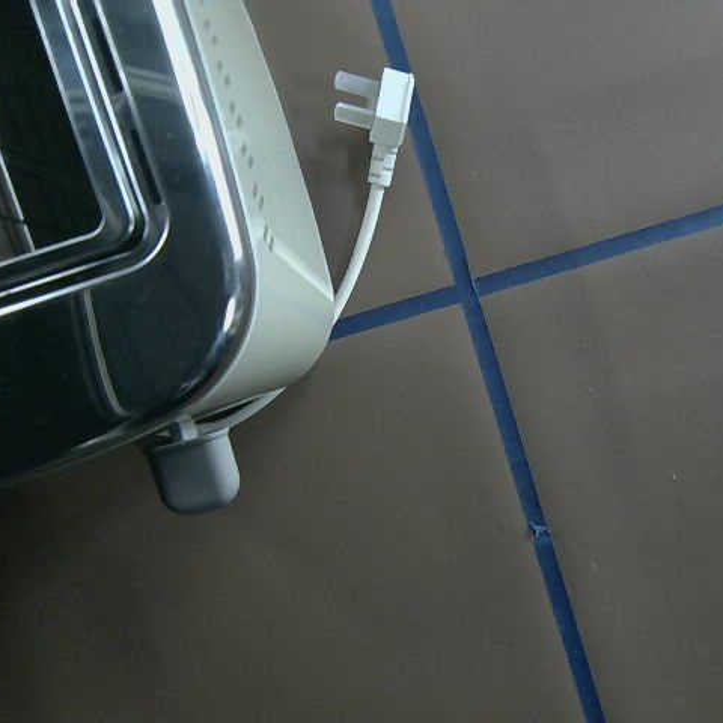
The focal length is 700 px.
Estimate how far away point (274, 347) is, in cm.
23.6
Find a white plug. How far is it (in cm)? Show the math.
Pixel: (386, 109)
Opposite edges: (374, 80), (374, 183)
Size in the image = 183 − 80 = 103 px
True size ≈ 4.7 cm
Depth = focal length × true size / size in the image = 700 × 4.7 / 103 = 31.9 cm
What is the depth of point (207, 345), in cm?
18.6
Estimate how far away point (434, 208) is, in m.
0.36
